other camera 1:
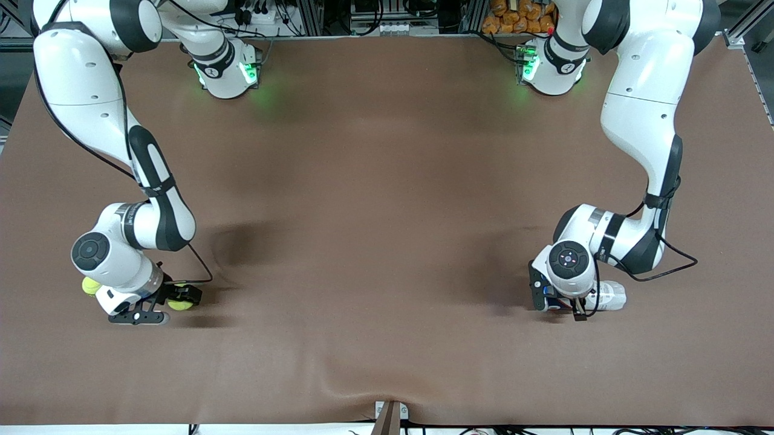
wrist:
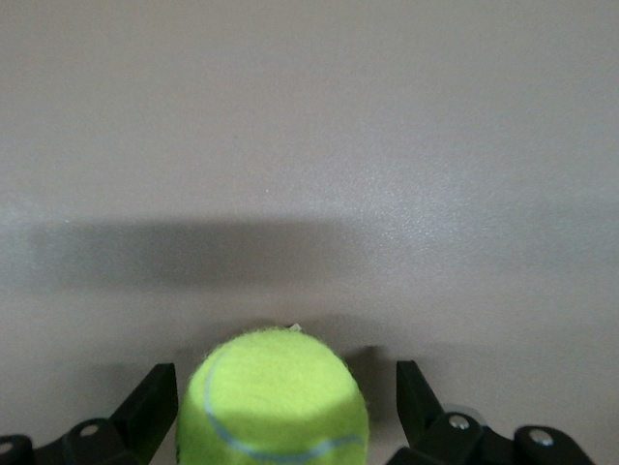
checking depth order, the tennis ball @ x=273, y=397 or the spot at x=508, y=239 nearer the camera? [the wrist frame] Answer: tennis ball @ x=273, y=397
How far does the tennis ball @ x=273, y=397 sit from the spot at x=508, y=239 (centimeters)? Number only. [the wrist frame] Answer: 12.1
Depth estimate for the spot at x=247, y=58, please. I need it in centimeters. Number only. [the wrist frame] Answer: 16.4
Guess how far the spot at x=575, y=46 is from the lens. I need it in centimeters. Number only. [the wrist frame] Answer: 16.7
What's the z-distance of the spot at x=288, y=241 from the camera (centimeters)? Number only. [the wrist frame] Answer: 16.4
